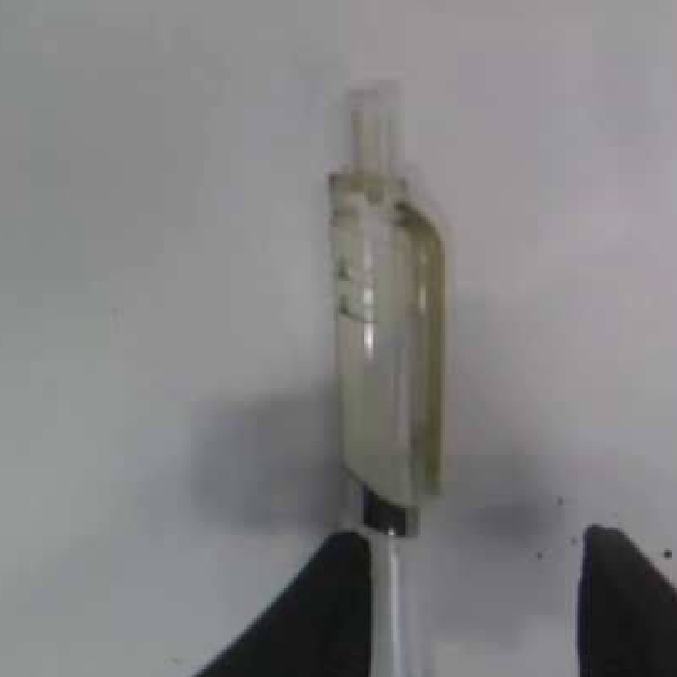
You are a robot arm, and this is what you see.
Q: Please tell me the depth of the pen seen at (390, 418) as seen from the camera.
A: 119 mm.
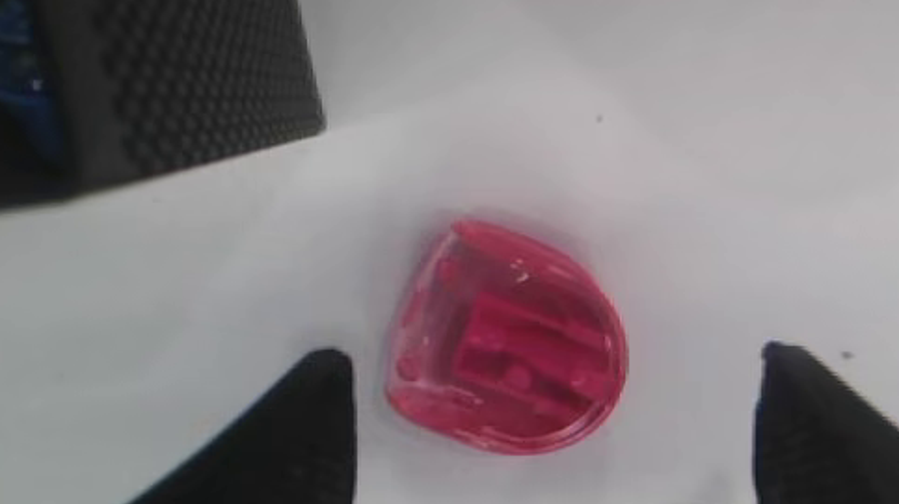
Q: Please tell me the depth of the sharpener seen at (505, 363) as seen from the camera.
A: 157 mm.
